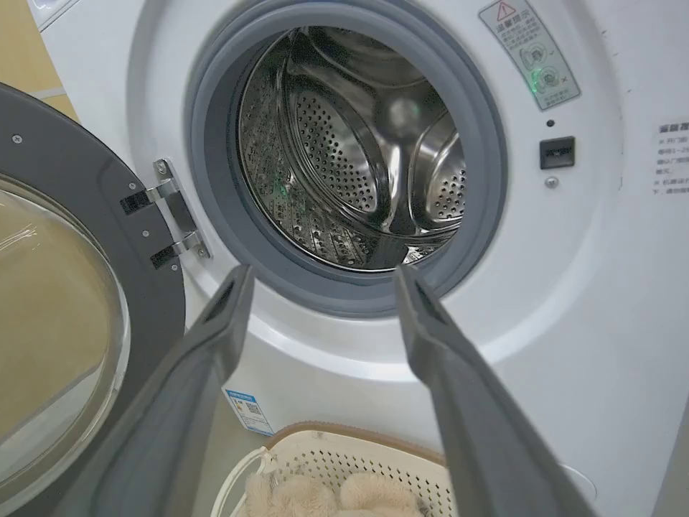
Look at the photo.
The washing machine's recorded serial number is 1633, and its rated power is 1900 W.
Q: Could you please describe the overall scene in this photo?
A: A white front-loading appliance stands with its round door swung open to the left, showing a shiny perforated metal interior that looks empty. Below it is a light-coloured perforated basket holding something fluffy and beige. Two grey gripper fingers reach in from the bottom of the view.
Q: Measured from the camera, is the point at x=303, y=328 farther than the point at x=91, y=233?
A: Yes.
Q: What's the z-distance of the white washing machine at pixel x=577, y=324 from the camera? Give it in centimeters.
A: 31.1
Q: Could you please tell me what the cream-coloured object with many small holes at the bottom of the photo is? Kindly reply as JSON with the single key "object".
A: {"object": "laundry basket"}
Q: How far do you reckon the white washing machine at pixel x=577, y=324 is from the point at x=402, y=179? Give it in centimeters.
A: 46.6
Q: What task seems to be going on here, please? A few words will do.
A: Loading or unloading laundry
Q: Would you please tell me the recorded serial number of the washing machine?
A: The washing machine's recorded serial number is 1633.
